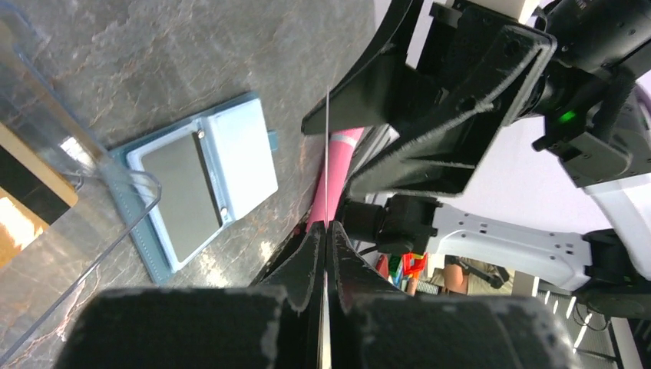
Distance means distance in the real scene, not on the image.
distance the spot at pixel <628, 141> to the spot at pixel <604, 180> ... 4 centimetres
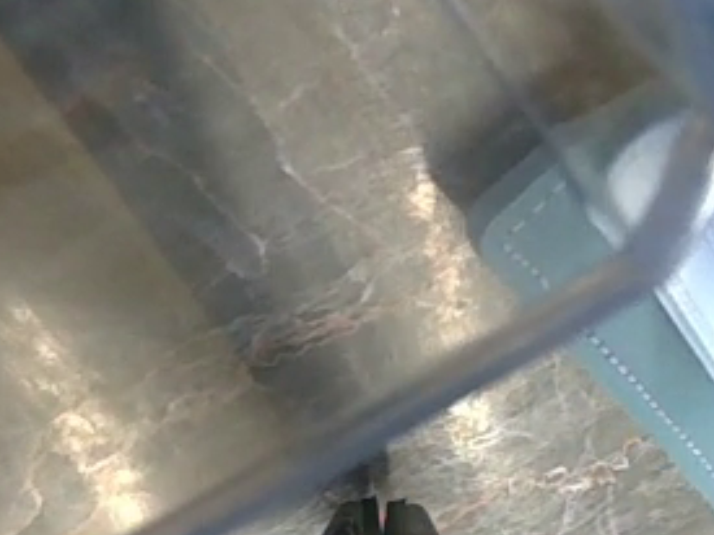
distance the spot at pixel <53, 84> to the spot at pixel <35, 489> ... 5 centimetres
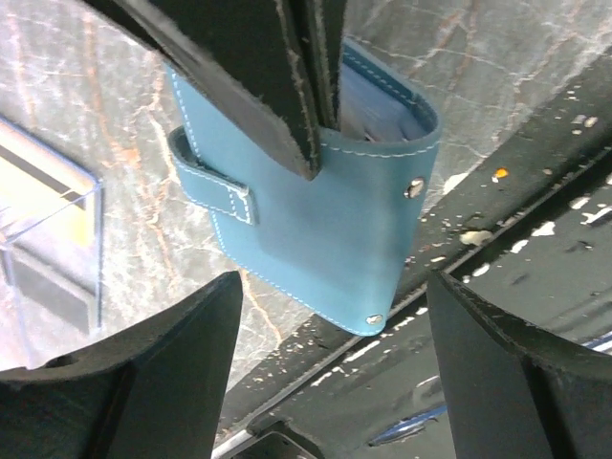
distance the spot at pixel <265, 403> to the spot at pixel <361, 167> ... 29 centimetres
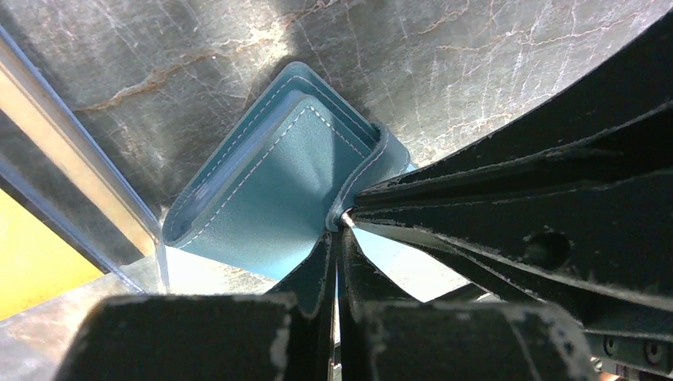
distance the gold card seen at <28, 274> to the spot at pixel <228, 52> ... 9 centimetres
